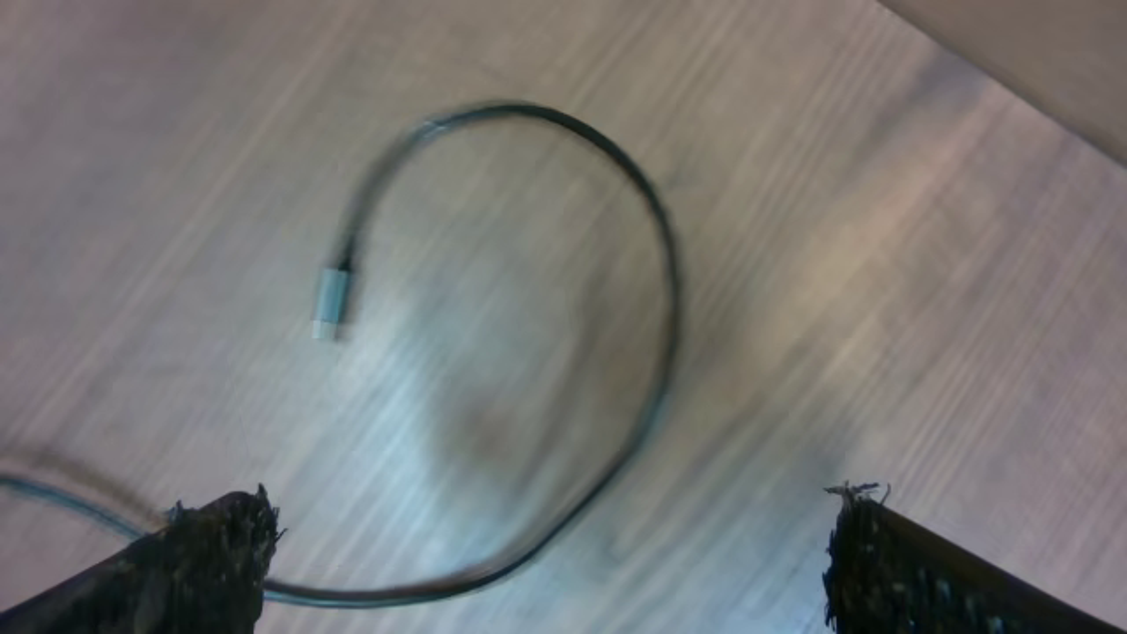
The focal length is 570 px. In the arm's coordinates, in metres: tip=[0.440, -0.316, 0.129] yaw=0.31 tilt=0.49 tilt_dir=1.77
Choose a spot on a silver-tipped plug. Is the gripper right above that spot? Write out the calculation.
Silver-tipped plug: at (335, 275)
Spot straight below the gripper: (539, 420)
Offset right in the picture ≈ -0.082 m
Offset up in the picture ≈ 0.057 m
Picture right, in the arm's axes = (cos(yaw), sin(yaw)) = (cos(0.31), sin(0.31)) = (0.952, 0.305)
Picture up, in the arm's axes = (-sin(yaw), cos(yaw)) = (-0.305, 0.952)
Move = offset right × picture right + offset up × picture up = -0.082 × (0.952, 0.305) + 0.057 × (-0.305, 0.952) = (-0.095, 0.029) m
Target = tip + move = (0.440, -0.316) + (-0.095, 0.029) = (0.345, -0.287) m
Length of the move = √((-0.095)² + 0.029²) = 0.099 m
Lined up (within 0.02 m)? 0.099 ≥ 0.02, so no
